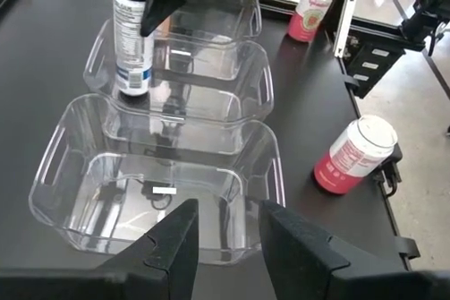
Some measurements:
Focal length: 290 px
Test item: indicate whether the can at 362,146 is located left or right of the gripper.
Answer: Right.
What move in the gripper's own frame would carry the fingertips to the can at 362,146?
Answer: Right 19.1 cm, down 4.9 cm, forward 26.1 cm.
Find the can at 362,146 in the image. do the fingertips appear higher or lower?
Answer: Lower.
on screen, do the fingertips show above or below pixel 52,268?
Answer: Above.
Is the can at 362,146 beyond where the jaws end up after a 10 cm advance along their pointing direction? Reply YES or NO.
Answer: YES.
